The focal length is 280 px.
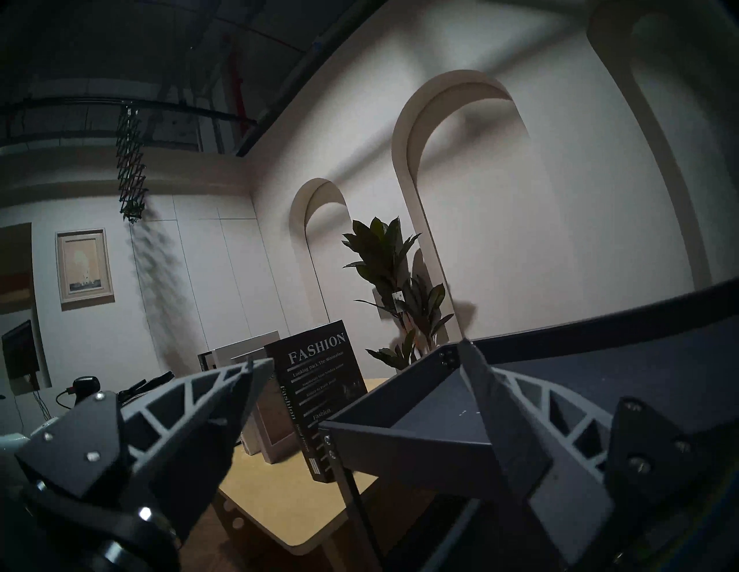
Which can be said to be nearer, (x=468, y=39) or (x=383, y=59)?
(x=468, y=39)

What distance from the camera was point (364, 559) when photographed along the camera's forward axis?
0.361 m

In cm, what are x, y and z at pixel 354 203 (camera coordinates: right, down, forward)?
(-8.1, -63.0, 208.2)

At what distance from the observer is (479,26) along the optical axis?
129.5cm

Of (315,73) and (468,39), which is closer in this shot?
(468,39)

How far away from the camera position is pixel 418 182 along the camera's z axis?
193.6cm

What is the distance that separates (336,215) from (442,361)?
2.094 metres

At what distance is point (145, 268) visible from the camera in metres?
2.067

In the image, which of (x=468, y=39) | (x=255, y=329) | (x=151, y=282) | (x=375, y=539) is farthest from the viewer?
(x=255, y=329)

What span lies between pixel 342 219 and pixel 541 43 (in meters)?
1.824

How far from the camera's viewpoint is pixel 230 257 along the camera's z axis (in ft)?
8.586

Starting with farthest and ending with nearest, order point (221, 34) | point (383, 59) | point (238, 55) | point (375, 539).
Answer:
1. point (238, 55)
2. point (221, 34)
3. point (383, 59)
4. point (375, 539)

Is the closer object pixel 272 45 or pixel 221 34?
pixel 221 34

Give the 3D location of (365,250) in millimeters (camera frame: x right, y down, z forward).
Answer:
(1, -220, 1675)

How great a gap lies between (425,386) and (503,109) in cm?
170.6

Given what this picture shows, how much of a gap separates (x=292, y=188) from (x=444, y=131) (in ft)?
4.659

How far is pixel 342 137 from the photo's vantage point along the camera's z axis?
2.067 metres

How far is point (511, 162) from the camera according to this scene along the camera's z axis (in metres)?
1.516

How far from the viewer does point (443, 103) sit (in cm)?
171.7

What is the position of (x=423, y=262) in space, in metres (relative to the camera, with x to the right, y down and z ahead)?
(0.366, -0.155, 1.778)

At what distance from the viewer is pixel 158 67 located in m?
2.796

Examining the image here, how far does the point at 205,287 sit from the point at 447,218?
2.070 m

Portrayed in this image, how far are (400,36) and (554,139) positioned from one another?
4.040 feet
